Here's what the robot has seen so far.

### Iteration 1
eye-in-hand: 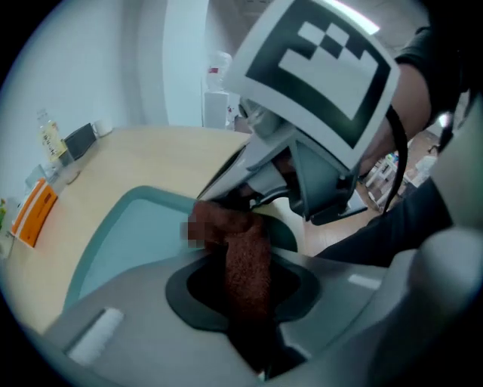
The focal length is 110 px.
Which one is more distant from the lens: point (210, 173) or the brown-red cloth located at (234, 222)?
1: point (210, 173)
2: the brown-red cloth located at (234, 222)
1
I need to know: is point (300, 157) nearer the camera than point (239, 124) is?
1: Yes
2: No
1

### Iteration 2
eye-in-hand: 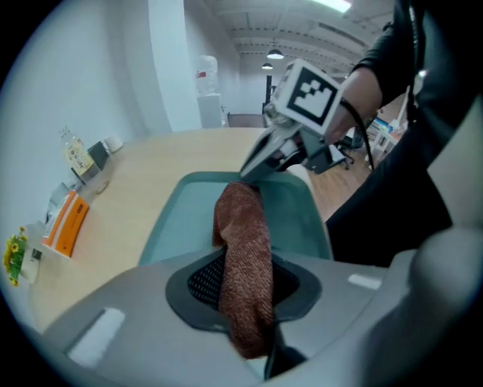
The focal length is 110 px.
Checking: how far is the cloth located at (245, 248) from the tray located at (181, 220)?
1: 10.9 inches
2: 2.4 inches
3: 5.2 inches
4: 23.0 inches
3
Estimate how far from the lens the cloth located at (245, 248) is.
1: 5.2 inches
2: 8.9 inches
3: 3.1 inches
3
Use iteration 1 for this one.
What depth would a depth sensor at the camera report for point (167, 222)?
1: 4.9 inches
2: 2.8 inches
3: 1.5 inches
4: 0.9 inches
1
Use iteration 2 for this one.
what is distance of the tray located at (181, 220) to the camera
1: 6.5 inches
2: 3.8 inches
1
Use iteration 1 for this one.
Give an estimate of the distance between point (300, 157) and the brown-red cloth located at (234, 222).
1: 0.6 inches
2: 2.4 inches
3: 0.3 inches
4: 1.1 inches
2
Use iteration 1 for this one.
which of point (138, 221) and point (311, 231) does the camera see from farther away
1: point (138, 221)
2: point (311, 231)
2
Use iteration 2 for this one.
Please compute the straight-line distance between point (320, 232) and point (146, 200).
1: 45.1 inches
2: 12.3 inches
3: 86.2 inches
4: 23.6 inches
2
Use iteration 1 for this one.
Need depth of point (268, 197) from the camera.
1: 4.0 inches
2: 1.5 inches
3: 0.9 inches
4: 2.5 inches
1
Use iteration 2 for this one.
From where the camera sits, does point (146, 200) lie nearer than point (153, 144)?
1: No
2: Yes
2
